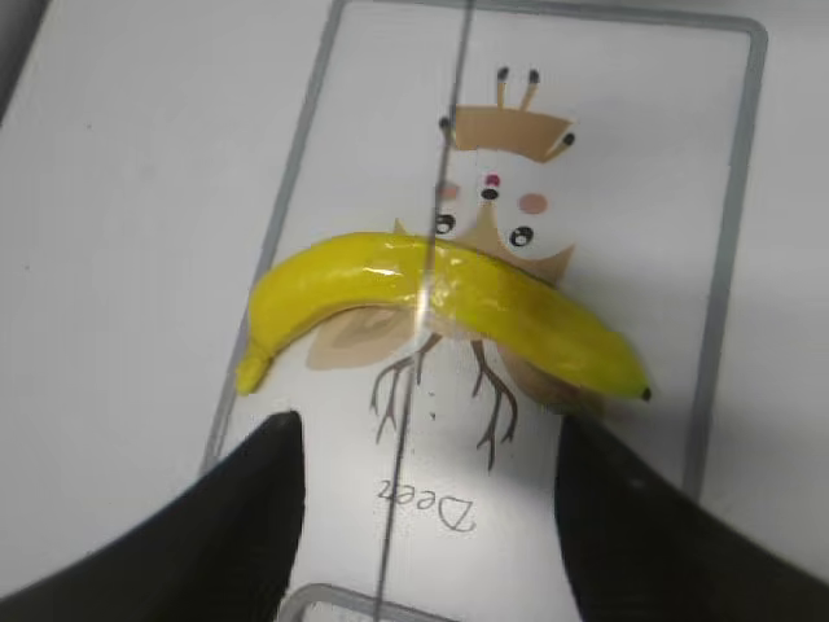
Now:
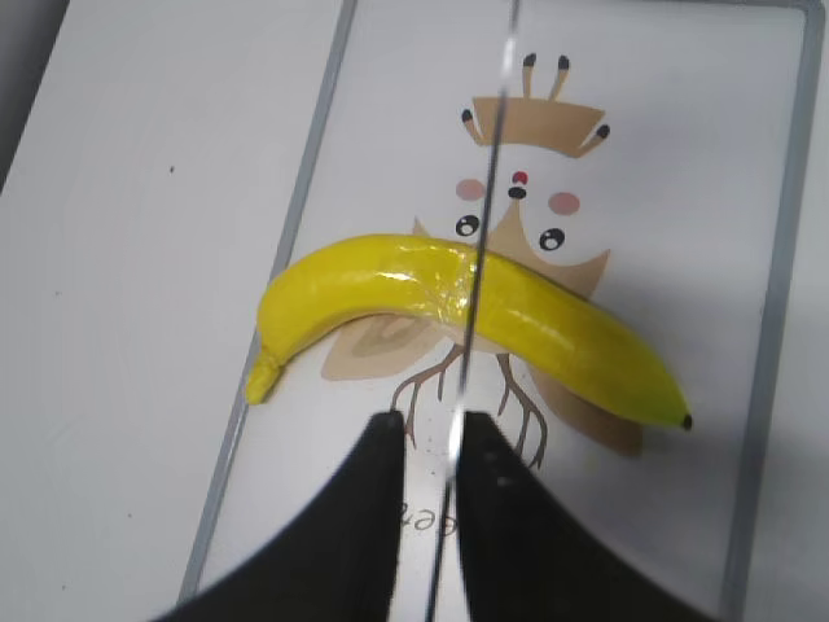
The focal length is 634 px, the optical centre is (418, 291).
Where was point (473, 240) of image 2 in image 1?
[450, 237]
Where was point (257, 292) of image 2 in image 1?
[244, 288]
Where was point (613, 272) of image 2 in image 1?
[577, 265]
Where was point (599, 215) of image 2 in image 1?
[563, 214]
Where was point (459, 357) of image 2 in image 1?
[436, 344]
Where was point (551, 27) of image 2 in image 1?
[517, 42]
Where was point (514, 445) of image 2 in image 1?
[488, 424]
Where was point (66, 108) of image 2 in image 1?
[51, 112]
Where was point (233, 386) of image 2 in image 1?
[223, 378]
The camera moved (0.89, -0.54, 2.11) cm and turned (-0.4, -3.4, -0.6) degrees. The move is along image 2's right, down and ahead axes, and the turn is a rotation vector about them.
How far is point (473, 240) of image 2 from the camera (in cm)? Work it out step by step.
In image 1: (450, 237)
Lens distortion: small
With the camera's turn undone = (450, 237) rotated by (0.4, 3.4, 0.6) degrees = (488, 233)
Disparity in x = 488 - 473 = 15 px
Pixels from centre = 488 - 418 = 70 px
Depth = (focal length * move right - pixels from centre * move ahead) / disparity = (634 * 0.89 - 70 * 2.11) / 15 = (564.26 - 147.7) / 15 = 416.56 / 15 = 27.8 cm
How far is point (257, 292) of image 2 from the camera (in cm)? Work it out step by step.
In image 1: (244, 288)
Lens distortion: small
With the camera's turn undone = (244, 288) rotated by (0.4, 3.4, 0.6) degrees = (284, 282)
Disparity in x = 284 - 257 = 27 px
Pixels from centre = 284 - 418 = -134 px
Depth = (focal length * move right - pixels from centre * move ahead) / disparity = (634 * 0.89 - (-134) * 2.11) / 27 = (564.26 - (-282.74)) / 27 = 847 / 27 = 31.4 cm
